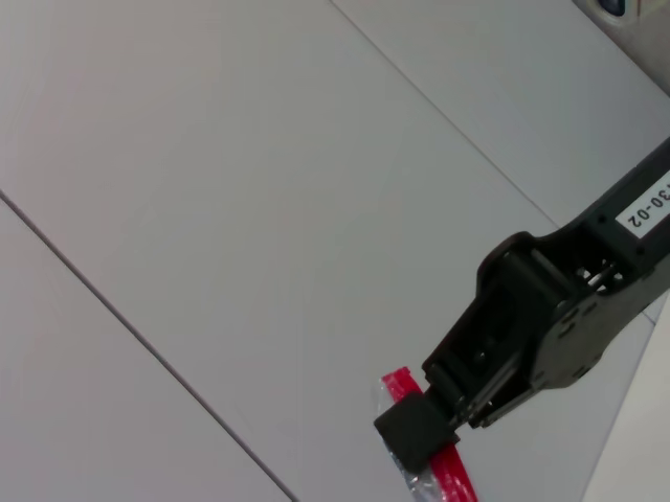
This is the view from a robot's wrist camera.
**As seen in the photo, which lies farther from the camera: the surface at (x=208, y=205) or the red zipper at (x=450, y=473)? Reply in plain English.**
Between the surface at (x=208, y=205) and the red zipper at (x=450, y=473), the one lying at greater depth is the surface at (x=208, y=205).

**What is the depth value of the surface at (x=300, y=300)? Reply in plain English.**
From where the picture was taken, the surface at (x=300, y=300) is about 48.1 centimeters away.

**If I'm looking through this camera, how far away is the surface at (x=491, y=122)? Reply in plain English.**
By my estimate, the surface at (x=491, y=122) is 68.5 centimeters from the camera.

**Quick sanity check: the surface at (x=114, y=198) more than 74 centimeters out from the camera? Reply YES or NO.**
NO

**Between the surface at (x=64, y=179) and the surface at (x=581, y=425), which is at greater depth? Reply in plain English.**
Between the surface at (x=64, y=179) and the surface at (x=581, y=425), the object deeper in the scene is the surface at (x=581, y=425).

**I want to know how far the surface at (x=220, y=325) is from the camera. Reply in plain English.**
In camera coordinates, the surface at (x=220, y=325) has a depth of 44.2 centimeters.

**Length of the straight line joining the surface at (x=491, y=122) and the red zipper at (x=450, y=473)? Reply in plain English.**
Straight-line distance, the surface at (x=491, y=122) to the red zipper at (x=450, y=473): 56.0 centimeters.

